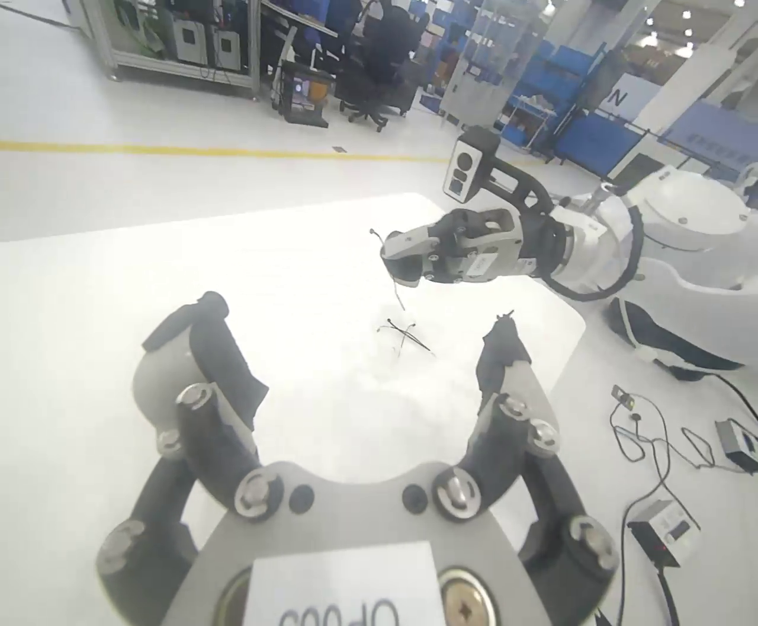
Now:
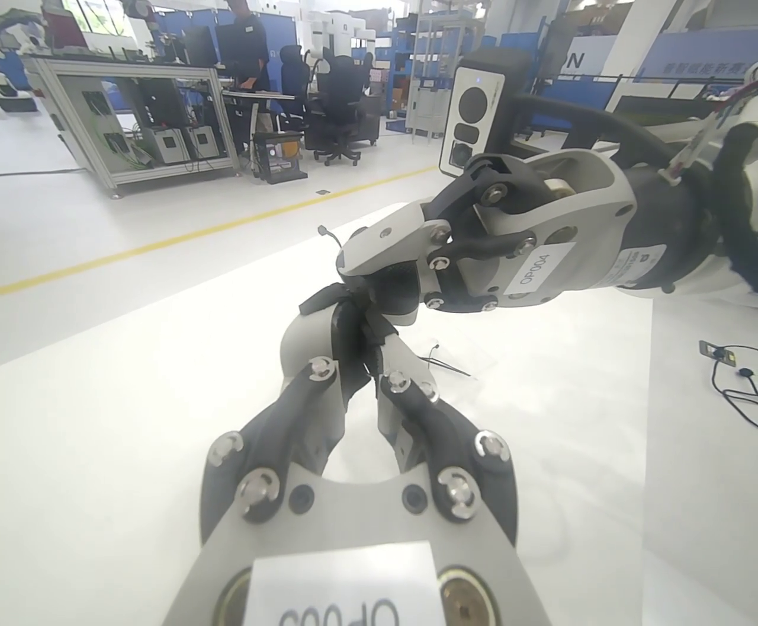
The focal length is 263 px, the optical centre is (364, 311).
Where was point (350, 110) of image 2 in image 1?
[390, 71]
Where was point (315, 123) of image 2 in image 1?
[351, 70]
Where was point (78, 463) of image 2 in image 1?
[119, 334]
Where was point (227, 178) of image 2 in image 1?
[243, 99]
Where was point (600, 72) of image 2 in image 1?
[633, 119]
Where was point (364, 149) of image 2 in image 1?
[392, 117]
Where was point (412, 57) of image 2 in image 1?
[468, 33]
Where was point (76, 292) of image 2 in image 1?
[55, 173]
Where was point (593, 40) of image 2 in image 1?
[639, 83]
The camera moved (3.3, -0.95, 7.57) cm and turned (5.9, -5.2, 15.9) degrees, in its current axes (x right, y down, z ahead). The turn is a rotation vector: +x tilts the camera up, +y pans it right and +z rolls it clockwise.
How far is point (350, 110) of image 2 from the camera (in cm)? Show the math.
In image 1: (390, 71)
Lens distortion: small
Without the rotation = (390, 71) rotated by (-5.9, 5.2, -15.9) degrees = (353, 115)
Parallax in y = 115 - 110 = 5 px, too small to triangulate
Estimated depth ~ 348.3 cm
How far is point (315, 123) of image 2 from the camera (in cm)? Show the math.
In image 1: (351, 70)
Lens distortion: small
Without the rotation = (351, 70) rotated by (-5.9, 5.2, -15.9) degrees = (319, 126)
Parallax in x = 319 - 315 = 4 px, too small to triangulate
Estimated depth ~ 344.4 cm
